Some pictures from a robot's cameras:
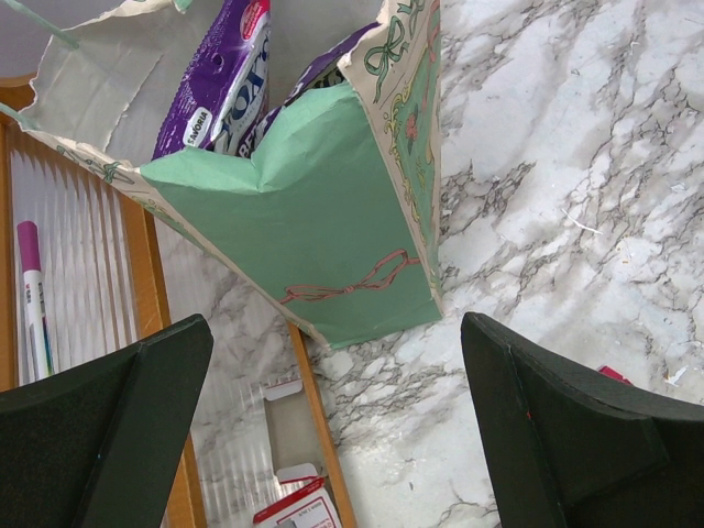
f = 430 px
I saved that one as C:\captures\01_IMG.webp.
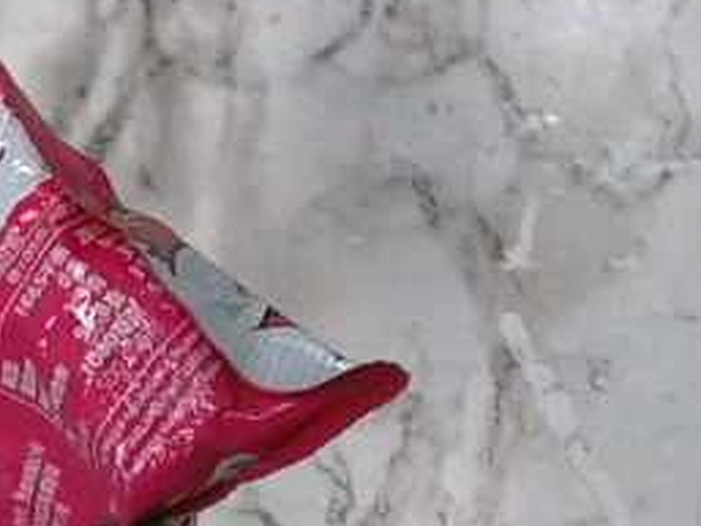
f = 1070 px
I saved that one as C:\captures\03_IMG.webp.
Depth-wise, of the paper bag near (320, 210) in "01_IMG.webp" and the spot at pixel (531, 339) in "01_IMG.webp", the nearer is the paper bag near (320, 210) in "01_IMG.webp".
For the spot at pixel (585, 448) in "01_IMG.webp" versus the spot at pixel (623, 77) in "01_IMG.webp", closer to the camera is the spot at pixel (585, 448) in "01_IMG.webp".
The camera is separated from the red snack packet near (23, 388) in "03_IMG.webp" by 5.5 inches.
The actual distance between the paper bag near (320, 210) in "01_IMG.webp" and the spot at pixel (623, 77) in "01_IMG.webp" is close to 14.3 inches.
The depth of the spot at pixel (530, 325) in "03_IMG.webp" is 11.4 inches.
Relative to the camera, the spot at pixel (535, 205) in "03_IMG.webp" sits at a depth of 11.5 inches.
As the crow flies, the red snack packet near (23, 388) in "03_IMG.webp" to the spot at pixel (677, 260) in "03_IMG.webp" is 7.5 inches.
